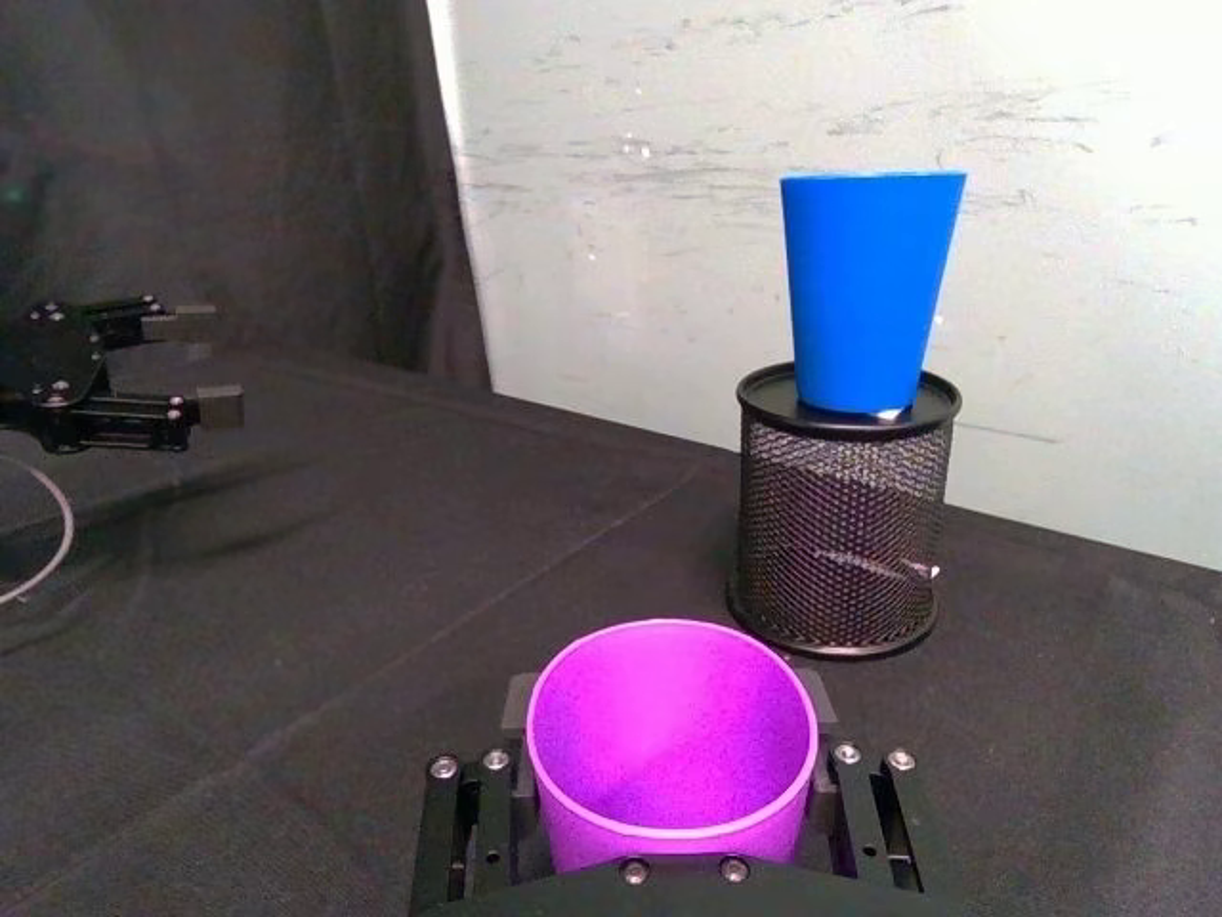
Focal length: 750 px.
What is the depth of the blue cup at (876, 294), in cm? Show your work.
Real size ≈ 5.1 cm
Edge pixels: (789, 294), (940, 294)
Apparent size = 940 − 789 = 151 px
Distance = focal length × real size / apparent size = 750 × 5.1 / 151 = 25.3 cm
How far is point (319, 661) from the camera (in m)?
0.31
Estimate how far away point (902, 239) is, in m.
0.24
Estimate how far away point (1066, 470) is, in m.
0.62
